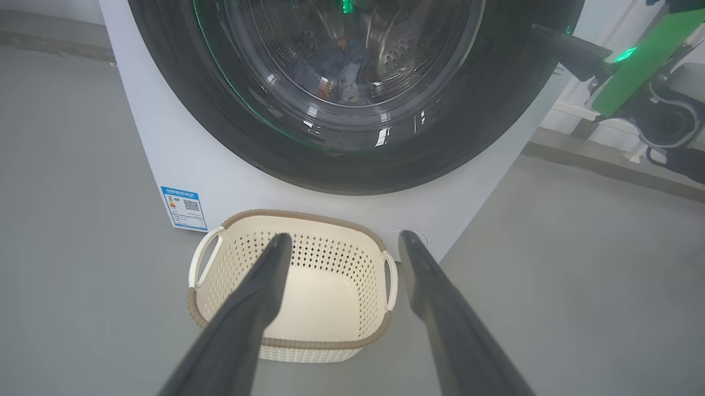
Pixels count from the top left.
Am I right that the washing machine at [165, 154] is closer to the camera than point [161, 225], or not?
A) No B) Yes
B)

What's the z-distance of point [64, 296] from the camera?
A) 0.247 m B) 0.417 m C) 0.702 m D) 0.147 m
B)

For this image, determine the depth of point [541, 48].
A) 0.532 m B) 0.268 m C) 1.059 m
B)

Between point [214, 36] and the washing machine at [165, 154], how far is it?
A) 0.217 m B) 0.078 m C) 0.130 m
A)

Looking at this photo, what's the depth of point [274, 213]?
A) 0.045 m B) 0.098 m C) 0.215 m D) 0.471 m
D)

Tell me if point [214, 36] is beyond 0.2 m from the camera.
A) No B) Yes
B)

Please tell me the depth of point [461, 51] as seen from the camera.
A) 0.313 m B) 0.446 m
A)

